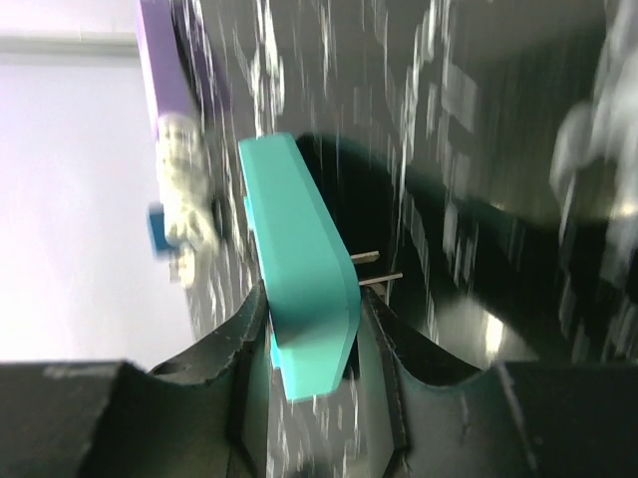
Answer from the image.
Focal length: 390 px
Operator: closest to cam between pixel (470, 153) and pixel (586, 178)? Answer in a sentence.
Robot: It's pixel (586, 178).
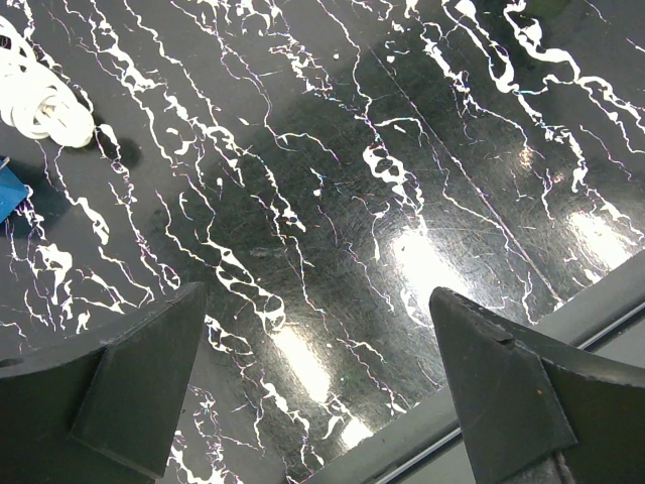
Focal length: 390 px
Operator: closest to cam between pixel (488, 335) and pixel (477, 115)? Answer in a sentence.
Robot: It's pixel (488, 335).
